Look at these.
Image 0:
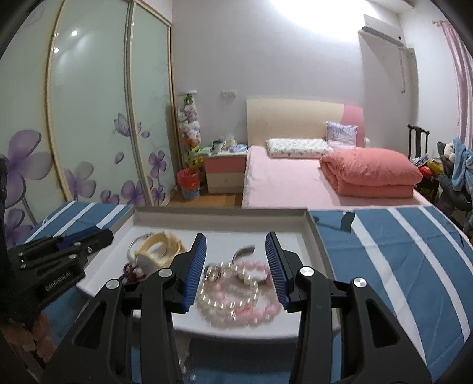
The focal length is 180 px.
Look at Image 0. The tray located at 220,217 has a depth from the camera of 0.30 m.
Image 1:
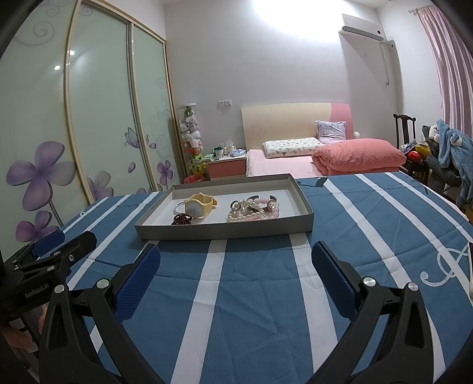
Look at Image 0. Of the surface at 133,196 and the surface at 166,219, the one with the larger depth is the surface at 133,196.
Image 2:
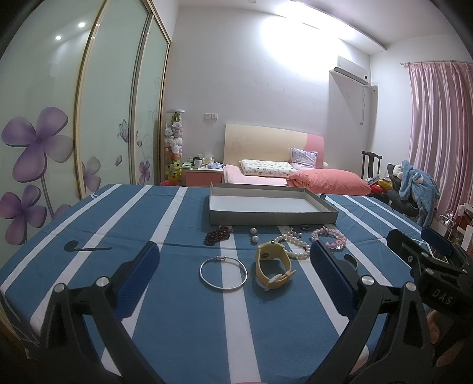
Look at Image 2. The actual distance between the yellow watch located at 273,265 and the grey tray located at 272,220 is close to 0.13 m.
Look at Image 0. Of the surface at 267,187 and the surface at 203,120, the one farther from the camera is the surface at 203,120.
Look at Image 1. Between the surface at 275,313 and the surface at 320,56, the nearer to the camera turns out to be the surface at 275,313.
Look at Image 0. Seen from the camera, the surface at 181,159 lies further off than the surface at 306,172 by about 0.89 m.
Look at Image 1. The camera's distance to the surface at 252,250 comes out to 0.26 m.
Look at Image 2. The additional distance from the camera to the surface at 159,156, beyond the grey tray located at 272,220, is 1.80 m.
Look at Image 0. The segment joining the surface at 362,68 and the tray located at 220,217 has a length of 2.49 m.
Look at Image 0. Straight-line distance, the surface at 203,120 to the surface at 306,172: 1.33 m.
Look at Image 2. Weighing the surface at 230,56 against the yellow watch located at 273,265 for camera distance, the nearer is the yellow watch located at 273,265.
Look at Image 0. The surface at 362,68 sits 1.44 m from the camera.
